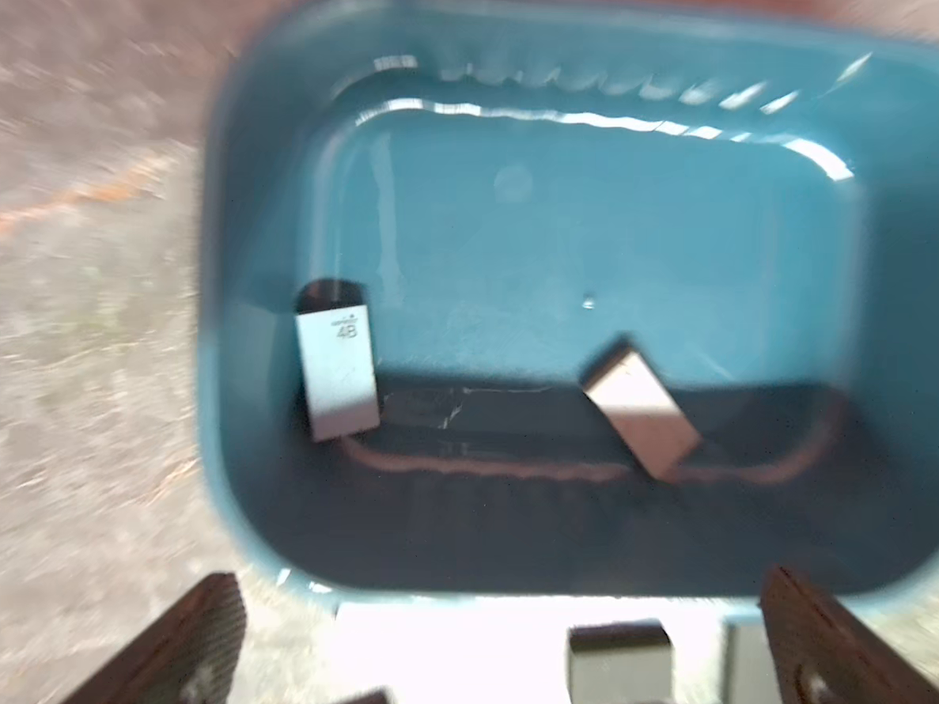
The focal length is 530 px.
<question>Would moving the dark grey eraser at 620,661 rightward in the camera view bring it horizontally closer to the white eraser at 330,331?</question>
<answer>no</answer>
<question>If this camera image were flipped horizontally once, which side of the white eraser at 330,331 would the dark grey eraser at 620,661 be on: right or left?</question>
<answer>left</answer>
